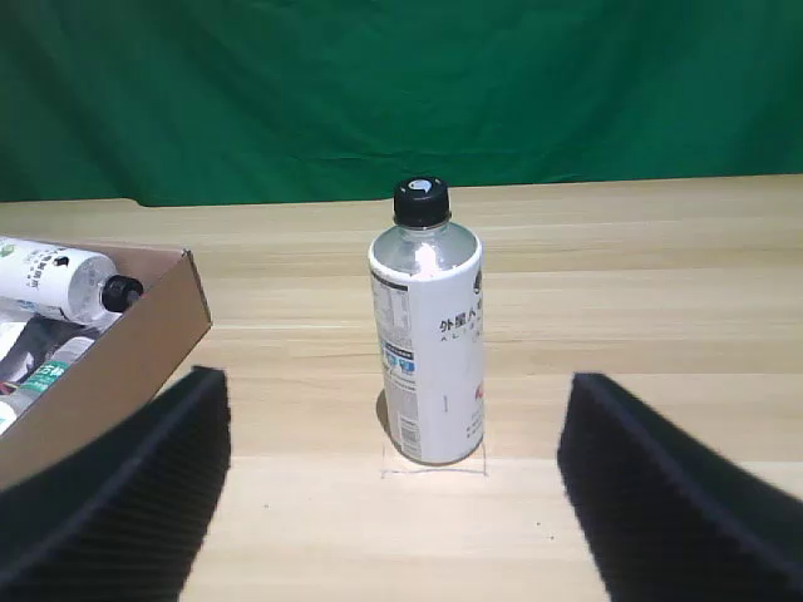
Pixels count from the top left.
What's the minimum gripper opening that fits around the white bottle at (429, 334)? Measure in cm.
approx. 6.2 cm
